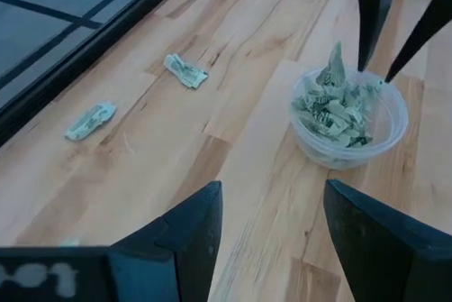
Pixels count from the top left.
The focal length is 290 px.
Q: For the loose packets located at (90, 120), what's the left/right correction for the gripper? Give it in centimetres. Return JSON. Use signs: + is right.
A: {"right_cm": -18.2}
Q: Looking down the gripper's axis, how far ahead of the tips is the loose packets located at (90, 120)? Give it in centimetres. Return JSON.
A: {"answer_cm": 20.4}
